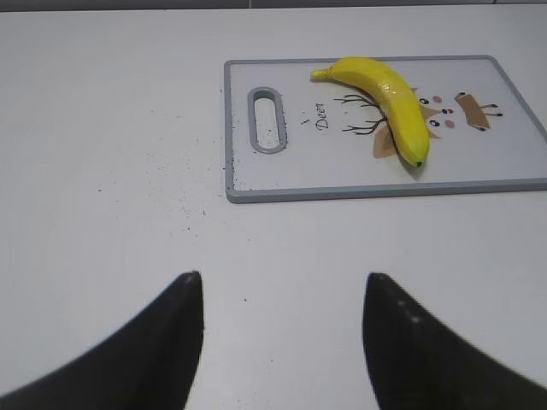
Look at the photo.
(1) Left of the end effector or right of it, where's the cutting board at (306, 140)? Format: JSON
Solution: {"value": "right"}
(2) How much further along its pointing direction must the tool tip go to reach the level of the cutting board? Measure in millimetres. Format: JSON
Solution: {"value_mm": 351}
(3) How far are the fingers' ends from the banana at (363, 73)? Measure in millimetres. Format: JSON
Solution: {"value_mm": 419}
